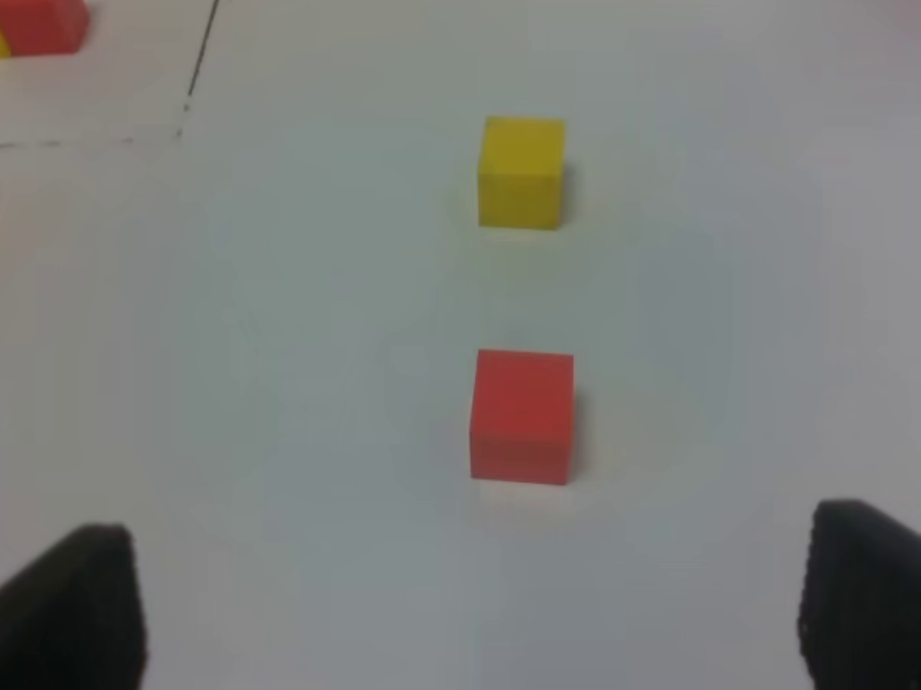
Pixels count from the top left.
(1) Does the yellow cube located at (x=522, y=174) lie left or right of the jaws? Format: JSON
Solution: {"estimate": "right"}
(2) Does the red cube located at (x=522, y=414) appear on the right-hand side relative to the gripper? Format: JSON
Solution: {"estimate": true}
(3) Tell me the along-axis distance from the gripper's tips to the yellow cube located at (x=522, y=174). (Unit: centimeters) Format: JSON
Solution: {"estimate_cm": 34.6}
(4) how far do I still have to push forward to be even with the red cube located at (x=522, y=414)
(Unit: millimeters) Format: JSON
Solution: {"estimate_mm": 229}
